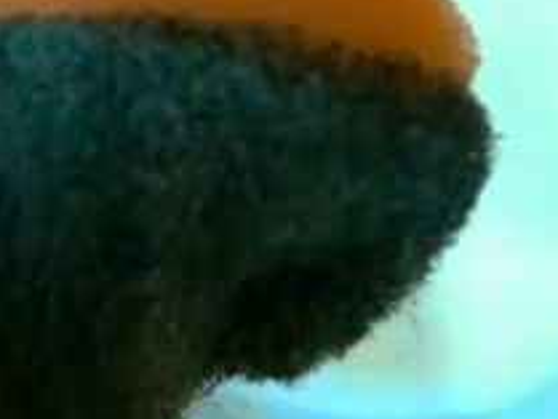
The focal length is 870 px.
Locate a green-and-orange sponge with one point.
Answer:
(76,190)

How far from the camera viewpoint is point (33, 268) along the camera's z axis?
0.057 m

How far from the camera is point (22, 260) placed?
0.057 metres

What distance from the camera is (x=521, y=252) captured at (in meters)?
0.229

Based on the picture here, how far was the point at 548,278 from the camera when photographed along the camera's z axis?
23.2 centimetres

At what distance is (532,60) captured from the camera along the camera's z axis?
0.690 ft
